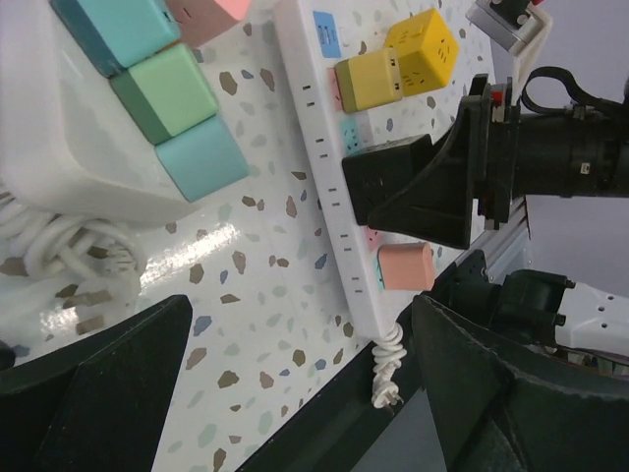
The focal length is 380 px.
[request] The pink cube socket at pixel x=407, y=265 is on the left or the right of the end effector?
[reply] Right.
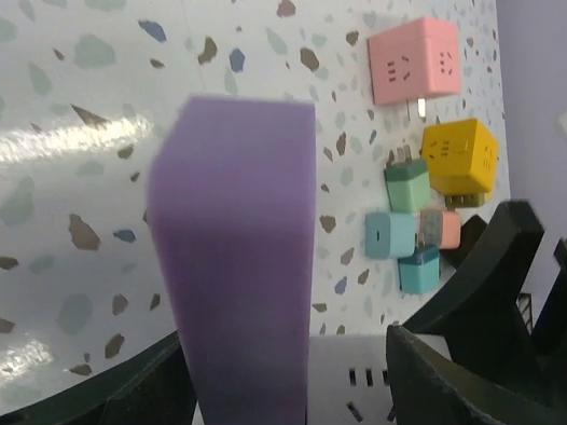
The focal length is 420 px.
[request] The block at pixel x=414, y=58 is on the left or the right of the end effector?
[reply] Right.
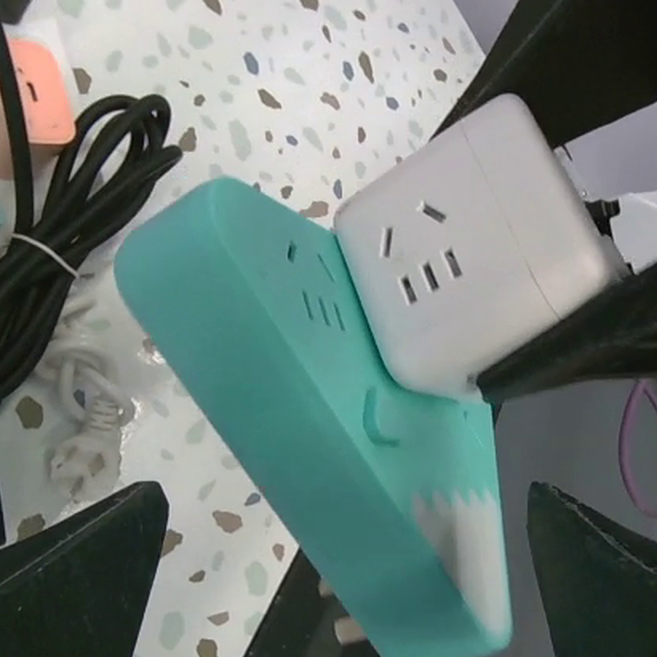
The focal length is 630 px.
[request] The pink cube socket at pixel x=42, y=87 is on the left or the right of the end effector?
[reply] Left.
